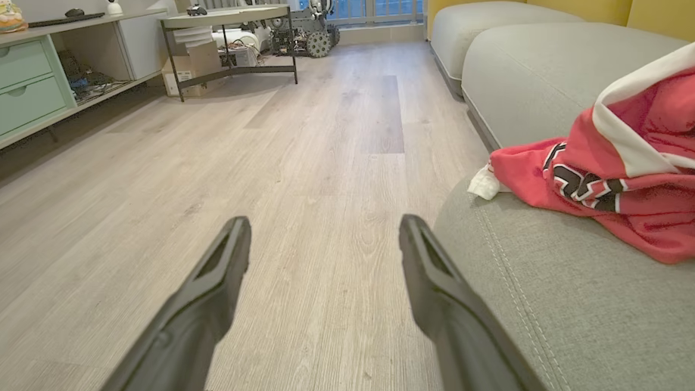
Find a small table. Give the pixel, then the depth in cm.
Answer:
(228, 19), 203.5 cm

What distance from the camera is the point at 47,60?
4.764ft

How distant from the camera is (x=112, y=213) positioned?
3.762ft

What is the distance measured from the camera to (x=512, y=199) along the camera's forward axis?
0.440m

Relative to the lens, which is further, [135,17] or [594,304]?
[135,17]

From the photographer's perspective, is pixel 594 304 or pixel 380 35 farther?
pixel 380 35

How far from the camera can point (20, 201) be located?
1.255m

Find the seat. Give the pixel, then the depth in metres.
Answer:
[595,318], 0.294 metres

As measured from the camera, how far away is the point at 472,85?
4.828 ft

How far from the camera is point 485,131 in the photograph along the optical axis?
1.321m

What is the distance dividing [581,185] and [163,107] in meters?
2.266

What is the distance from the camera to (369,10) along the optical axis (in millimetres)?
3705

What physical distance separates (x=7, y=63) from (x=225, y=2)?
7.928ft

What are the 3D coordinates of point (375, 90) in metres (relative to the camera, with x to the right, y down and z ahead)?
(0.161, -0.591, 2.124)

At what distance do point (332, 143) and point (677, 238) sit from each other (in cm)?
125.7

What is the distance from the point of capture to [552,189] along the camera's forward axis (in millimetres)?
391

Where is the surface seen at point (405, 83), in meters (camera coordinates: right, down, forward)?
(0.336, -0.647, 2.191)

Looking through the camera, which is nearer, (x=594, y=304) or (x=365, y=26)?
(x=594, y=304)

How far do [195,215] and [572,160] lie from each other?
0.999 m
